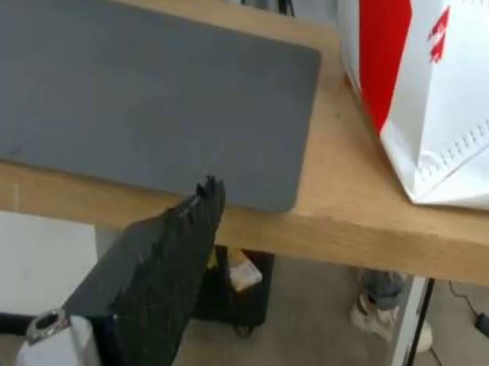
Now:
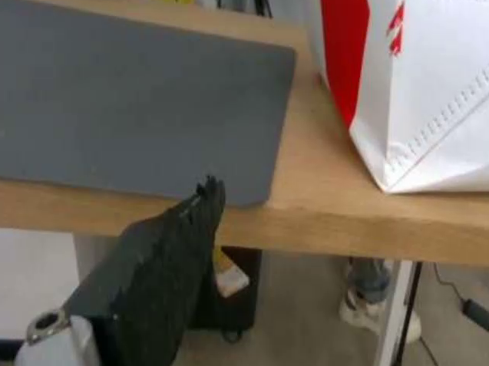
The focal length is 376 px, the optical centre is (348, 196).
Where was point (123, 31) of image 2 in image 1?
[151, 22]
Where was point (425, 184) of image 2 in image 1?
[457, 198]
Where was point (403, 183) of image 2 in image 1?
[433, 195]
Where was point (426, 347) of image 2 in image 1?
[436, 359]
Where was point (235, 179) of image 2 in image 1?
[261, 183]
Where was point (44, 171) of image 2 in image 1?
[72, 162]
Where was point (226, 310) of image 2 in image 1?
[238, 305]
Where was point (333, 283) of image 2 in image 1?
[345, 286]
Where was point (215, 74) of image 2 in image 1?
[241, 72]
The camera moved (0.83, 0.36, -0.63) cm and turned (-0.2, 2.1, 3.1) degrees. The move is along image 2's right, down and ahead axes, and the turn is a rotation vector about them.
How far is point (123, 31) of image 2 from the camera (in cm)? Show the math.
Same point in image 1: (151, 22)
Lens distortion: small, but non-square pixels can throw off triangulation
Depth ~ 43.7 cm
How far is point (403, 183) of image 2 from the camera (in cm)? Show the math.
Same point in image 1: (433, 195)
Lens distortion: small
Without the rotation = (433, 195) rotated by (0.2, -2.1, -3.1) degrees = (418, 190)
Disparity in x = 418 - 403 = 15 px
Pixels from centre = 418 - 348 = 70 px
Depth = (focal length * move right - pixels from centre * move ahead) / disparity = (376 * 0.83 - 70 * (-0.63)) / 15 = (312.08 - (-44.1)) / 15 = 356.18 / 15 = 23.7 cm
